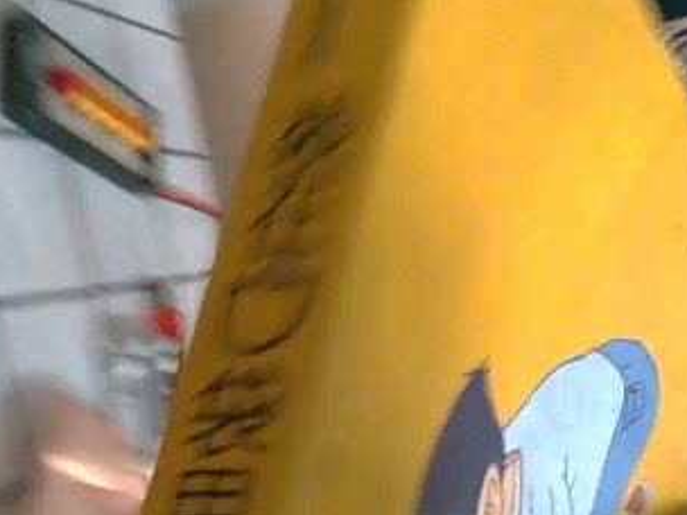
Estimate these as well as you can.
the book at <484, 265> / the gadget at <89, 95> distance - 52 cm
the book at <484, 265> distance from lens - 9 cm
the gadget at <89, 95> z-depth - 57 cm
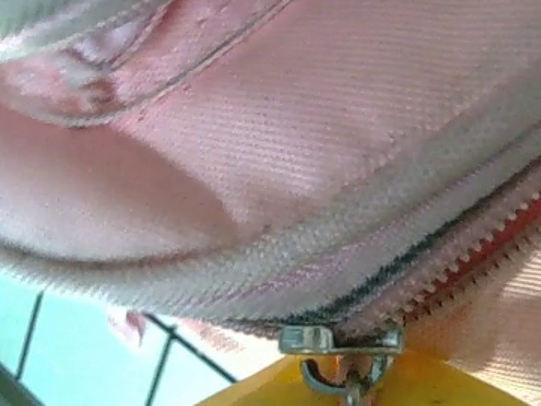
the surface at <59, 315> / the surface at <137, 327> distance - 6 cm
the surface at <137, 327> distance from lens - 33 cm
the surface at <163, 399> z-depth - 32 cm
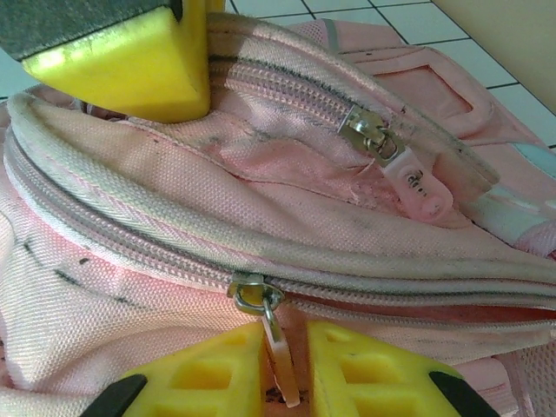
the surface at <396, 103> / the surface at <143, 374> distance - 9 cm
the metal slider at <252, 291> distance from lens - 8 cm
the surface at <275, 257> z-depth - 8 cm
